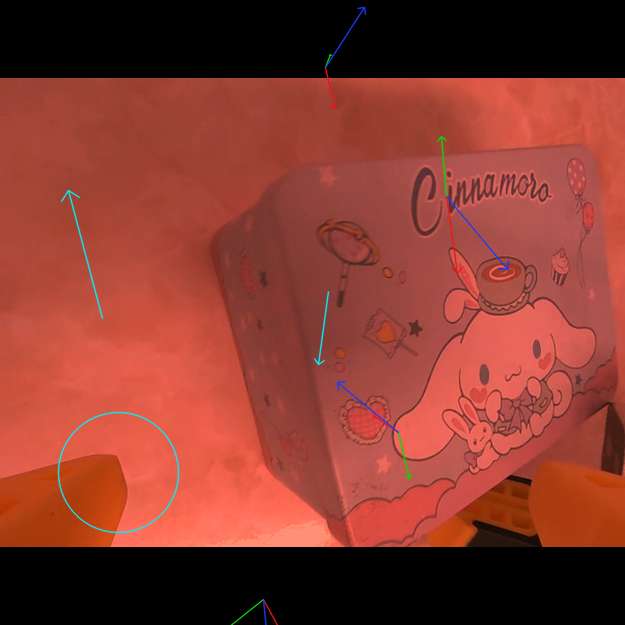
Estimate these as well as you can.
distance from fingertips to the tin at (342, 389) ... 4 cm
